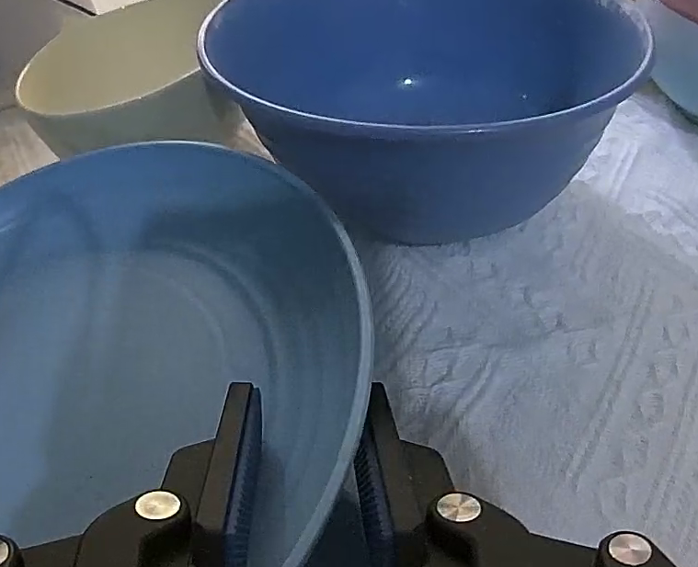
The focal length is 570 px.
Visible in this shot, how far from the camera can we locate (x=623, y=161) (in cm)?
24.4

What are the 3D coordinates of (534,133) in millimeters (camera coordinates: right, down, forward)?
(48, -38, 137)

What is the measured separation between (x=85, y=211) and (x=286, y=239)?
0.09m

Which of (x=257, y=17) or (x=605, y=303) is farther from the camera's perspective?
(x=257, y=17)

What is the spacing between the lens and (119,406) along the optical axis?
0.16m

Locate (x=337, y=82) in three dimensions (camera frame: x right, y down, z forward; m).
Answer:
(-0.005, -0.094, 0.254)

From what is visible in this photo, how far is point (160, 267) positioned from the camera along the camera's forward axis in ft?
0.61

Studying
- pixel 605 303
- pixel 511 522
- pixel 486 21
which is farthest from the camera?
pixel 486 21

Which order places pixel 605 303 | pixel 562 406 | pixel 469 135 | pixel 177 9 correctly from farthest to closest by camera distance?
pixel 177 9 > pixel 605 303 > pixel 562 406 > pixel 469 135

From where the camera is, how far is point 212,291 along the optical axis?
174mm

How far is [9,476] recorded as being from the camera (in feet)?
0.47

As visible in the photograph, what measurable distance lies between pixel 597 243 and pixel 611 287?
2.2cm

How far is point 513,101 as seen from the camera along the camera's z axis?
9.82 inches

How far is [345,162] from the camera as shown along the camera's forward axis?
0.16 meters

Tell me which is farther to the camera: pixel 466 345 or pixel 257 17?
pixel 257 17

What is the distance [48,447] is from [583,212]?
0.22 metres

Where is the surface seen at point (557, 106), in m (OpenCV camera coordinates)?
(0.093, -0.077, 0.230)

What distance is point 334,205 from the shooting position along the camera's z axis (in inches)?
7.61

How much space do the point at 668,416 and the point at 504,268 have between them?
84 millimetres

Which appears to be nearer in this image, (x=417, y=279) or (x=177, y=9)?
(x=417, y=279)

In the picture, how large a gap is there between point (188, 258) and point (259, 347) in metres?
0.05

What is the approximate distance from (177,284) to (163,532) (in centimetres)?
11.5

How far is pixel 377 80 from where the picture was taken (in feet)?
0.86
